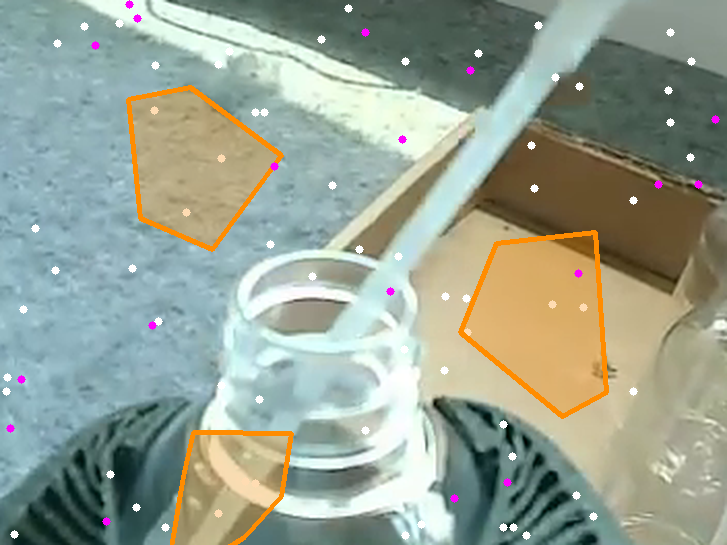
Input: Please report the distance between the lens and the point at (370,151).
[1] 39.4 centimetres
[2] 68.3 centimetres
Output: 1
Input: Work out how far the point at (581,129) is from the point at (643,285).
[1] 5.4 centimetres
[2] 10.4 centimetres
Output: 2
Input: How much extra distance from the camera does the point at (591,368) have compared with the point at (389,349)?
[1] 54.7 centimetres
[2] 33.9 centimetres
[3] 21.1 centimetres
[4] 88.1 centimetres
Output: 3
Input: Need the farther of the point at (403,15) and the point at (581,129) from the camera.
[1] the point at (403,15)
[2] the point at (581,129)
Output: 1
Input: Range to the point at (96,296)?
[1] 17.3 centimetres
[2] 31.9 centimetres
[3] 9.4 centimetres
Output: 2
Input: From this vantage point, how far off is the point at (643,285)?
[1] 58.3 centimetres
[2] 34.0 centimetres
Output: 2
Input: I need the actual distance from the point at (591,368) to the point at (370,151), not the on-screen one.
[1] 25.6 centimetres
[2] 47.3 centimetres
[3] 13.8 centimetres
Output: 3
